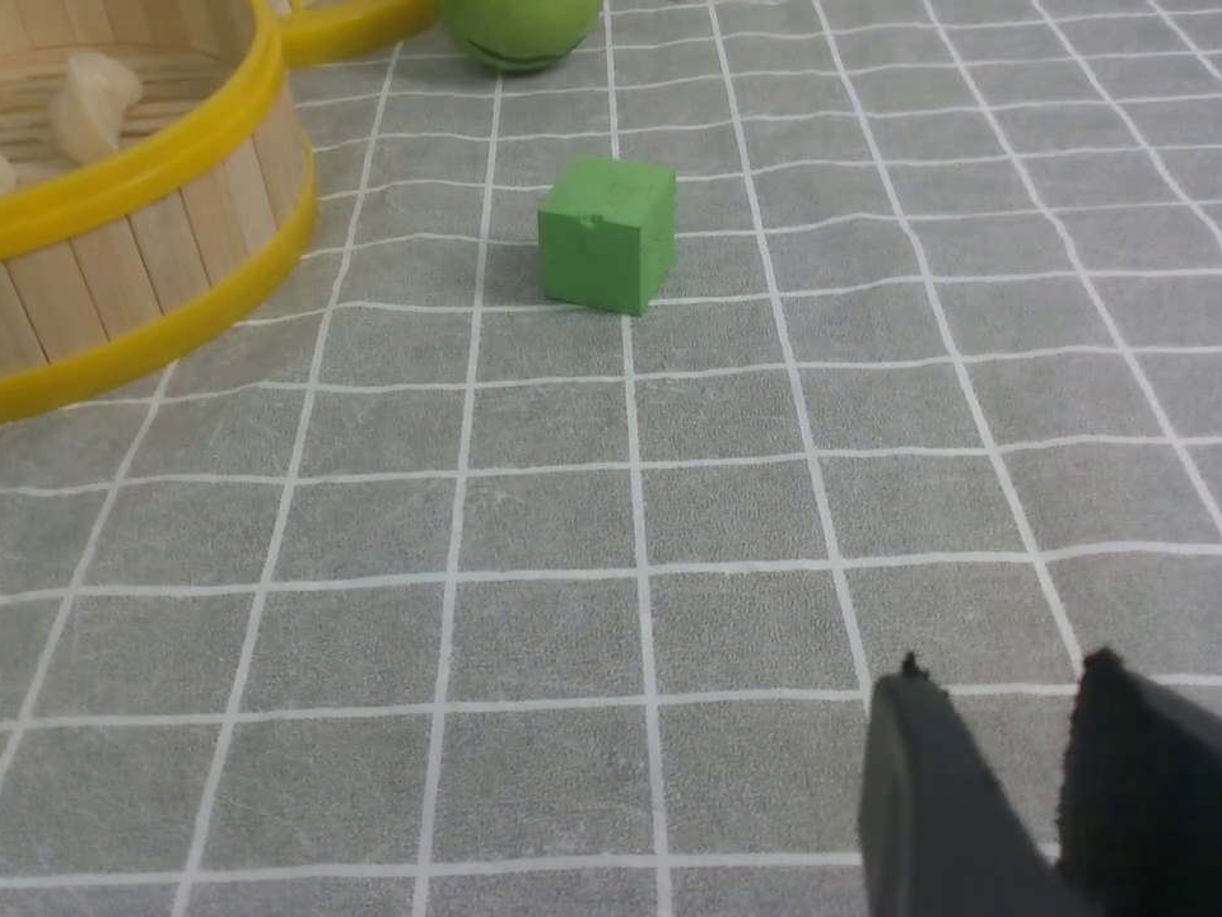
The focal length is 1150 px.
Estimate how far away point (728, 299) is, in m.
0.376
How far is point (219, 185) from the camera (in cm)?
35.8
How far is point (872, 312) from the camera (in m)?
0.364
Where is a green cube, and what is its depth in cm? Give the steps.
Position in the image: (607, 208)
Edge pixels: (596, 309), (615, 160)
Span in pixels = sqrt((615 - 596)^2 + (309 - 160)^2) = 150 px
Real span: about 4.8 cm
Depth = focal length * real span / span in pixels = 1150 * 4.8 / 150 = 36.8 cm
